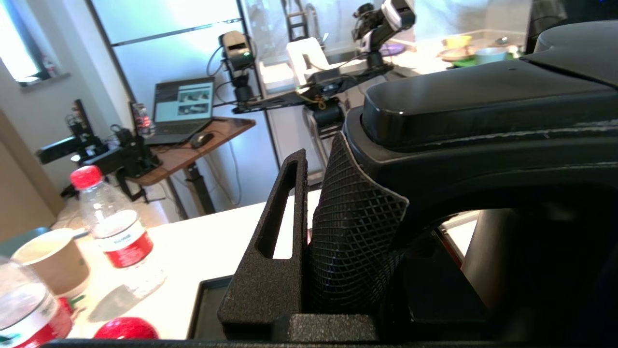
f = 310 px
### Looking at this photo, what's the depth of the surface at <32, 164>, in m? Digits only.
2.428

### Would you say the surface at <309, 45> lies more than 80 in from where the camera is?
no

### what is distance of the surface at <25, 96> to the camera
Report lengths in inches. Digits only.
104.3

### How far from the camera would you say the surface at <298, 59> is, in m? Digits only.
1.422

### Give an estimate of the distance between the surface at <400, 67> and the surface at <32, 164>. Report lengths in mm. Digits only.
2811

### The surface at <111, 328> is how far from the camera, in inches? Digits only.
13.8

